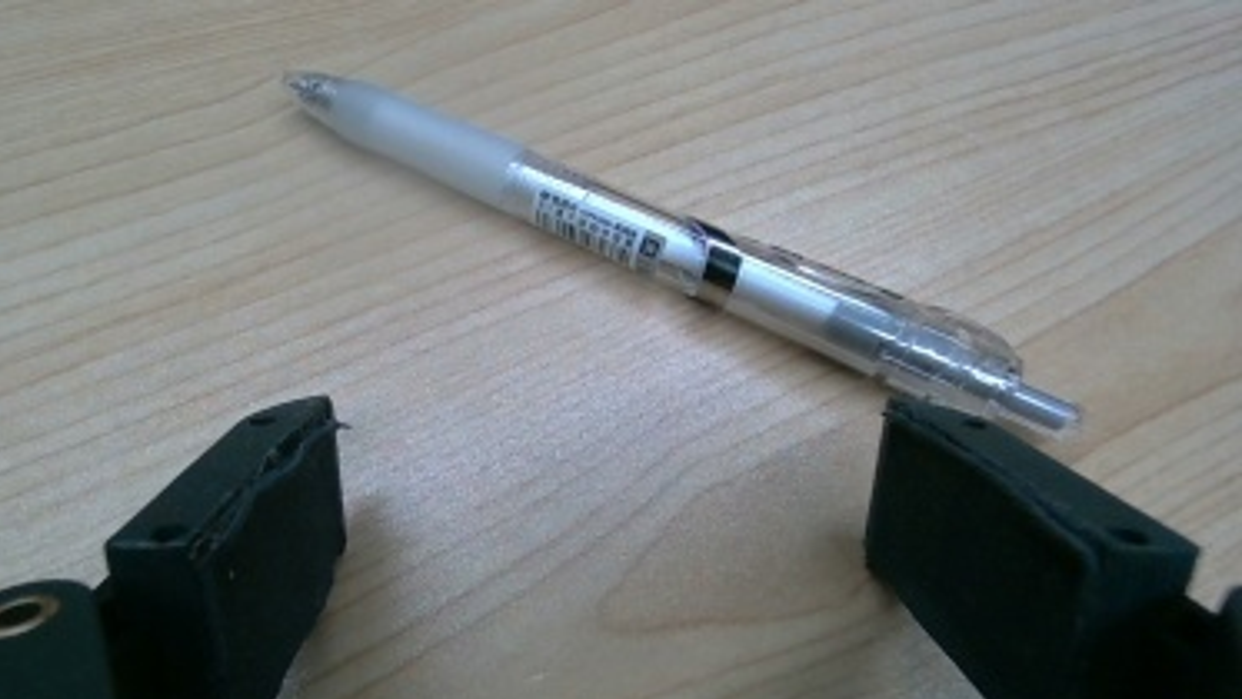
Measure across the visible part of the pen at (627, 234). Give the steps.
Real span ≈ 14.7 cm
Opposite edges: (300, 105), (1080, 413)
Apparent span = √((1080 - 300)² + (413 - 105)²) = 839 px
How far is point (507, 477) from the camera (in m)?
0.111
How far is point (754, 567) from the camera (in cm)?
10.4
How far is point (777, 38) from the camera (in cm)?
16.1
